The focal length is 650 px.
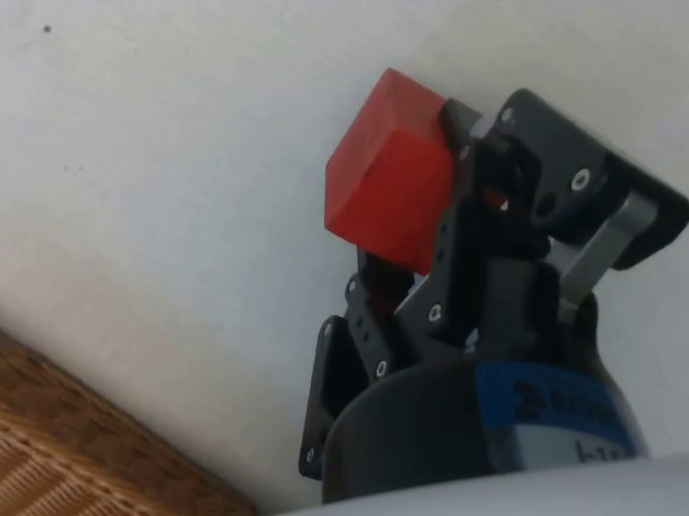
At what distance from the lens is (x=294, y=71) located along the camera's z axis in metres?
0.282

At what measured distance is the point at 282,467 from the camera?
41.8 cm

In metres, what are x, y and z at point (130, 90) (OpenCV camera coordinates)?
(-0.094, -0.078, 0.286)

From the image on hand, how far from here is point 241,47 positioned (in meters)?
0.277

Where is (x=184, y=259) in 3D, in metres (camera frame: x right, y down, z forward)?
(-0.082, -0.005, 0.334)

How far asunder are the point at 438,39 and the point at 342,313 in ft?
0.485

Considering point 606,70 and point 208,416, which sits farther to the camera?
point 208,416

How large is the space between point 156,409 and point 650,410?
0.293 m

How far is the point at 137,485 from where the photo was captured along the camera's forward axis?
0.342 m

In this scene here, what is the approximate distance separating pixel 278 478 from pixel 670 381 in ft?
0.805

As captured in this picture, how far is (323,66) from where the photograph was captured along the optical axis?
11.08 inches

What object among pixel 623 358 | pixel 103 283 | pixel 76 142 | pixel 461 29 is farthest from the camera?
pixel 623 358

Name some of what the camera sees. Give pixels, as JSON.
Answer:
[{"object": "cube", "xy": [385, 185]}]

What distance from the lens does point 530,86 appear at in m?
0.288

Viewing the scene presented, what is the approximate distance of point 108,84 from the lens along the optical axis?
0.285 metres

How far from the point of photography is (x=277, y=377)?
1.239ft

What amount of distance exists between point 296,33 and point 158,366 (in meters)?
0.200

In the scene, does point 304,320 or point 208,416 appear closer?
point 304,320
